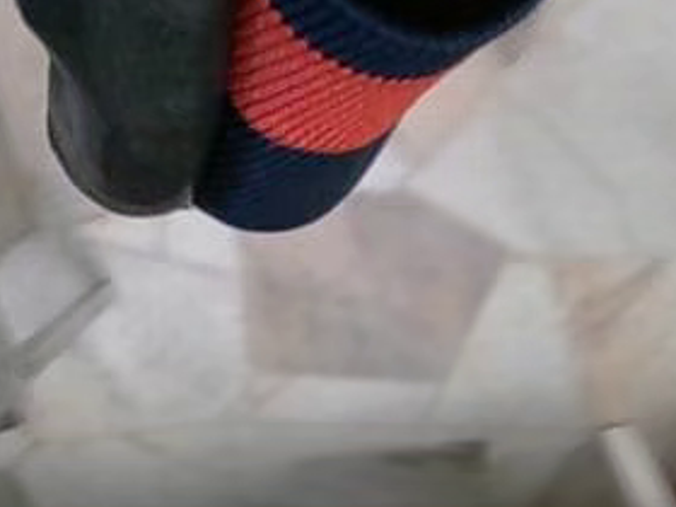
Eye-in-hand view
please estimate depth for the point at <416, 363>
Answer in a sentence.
The camera depth at the point at <416, 363> is 108 centimetres.
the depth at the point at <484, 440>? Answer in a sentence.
Looking through the camera, the point at <484, 440> is about 118 centimetres away.
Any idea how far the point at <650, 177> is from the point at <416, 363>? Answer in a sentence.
The direct distance between the point at <650, 177> and the point at <416, 363> works out to 31 centimetres.
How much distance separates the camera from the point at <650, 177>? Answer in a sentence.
The point at <650, 177> appears at a camera distance of 98 centimetres.
